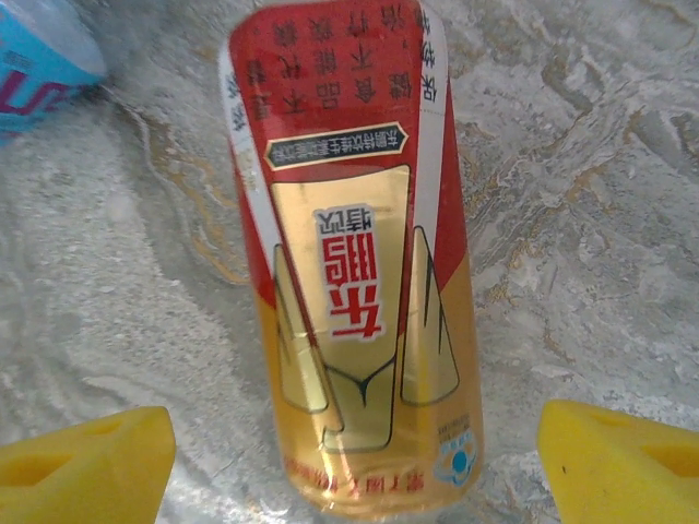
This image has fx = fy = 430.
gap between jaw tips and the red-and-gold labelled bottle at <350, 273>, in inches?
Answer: 1.4 in
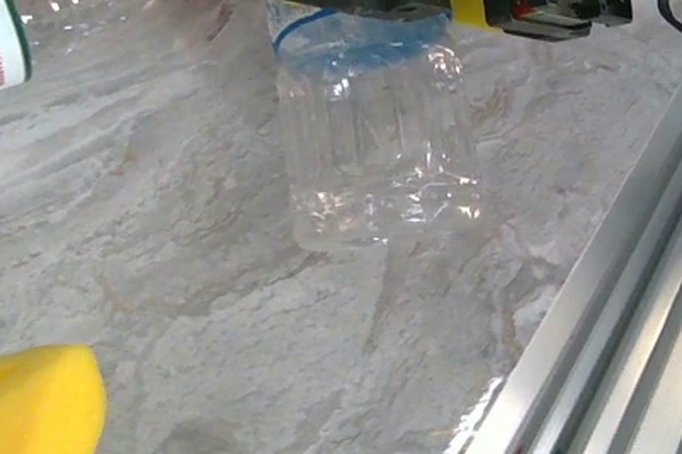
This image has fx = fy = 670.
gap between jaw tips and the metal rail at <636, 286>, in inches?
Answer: 10.1 in
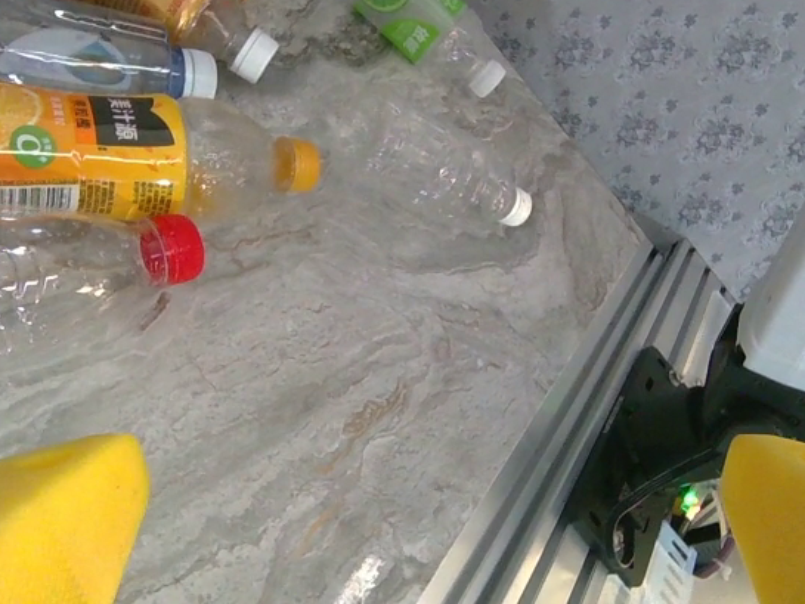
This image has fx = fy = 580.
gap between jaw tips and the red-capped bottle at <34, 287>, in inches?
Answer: 8.8 in
